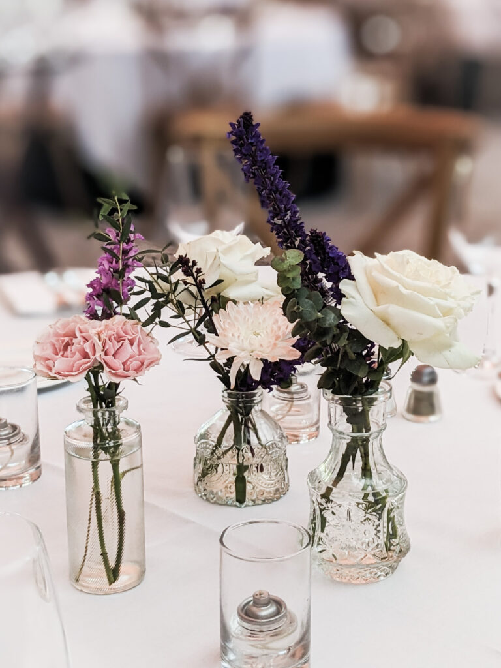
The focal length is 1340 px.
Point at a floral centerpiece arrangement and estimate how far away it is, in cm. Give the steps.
Pixel: (355, 363)
Edges: (248, 112), (389, 573)
Size in the image = √((389 - 248)² + (573 - 112)²) = 482 px
Real size ≈ 30.5 cm
Distance = focal length · real size / size in the image = 1340 · 30.5 / 482 = 84.8 cm
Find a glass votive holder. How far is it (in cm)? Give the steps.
Pixel: (296, 410)
Edges: (292, 377), (306, 442)
Size in the image = √((306 - 292)² + (442 - 377)²) = 66 px
Real size ≈ 5.7 cm
Distance = focal length · real size / size in the image = 1340 · 5.7 / 66 = 115.7 cm
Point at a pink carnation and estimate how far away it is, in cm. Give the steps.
Pixel: (66, 349)
Edges: (37, 373), (98, 323)
Size in the image = √((98 - 37)² + (373 - 323)²) = 79 px
Real size ≈ 5.0 cm
Distance = focal length · real size / size in the image = 1340 · 5.0 / 79 = 84.8 cm
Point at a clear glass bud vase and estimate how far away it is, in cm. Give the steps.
Pixel: (104, 500)
Edges: (102, 409), (107, 593)
Size in the image = √((107 - 102)² + (593 - 409)²) = 184 px
Real size ≈ 12.1 cm
Distance = focal length · real size / size in the image = 1340 · 12.1 / 184 = 88.1 cm
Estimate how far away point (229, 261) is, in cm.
91.4
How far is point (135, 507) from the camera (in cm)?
88.4
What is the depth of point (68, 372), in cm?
83.8
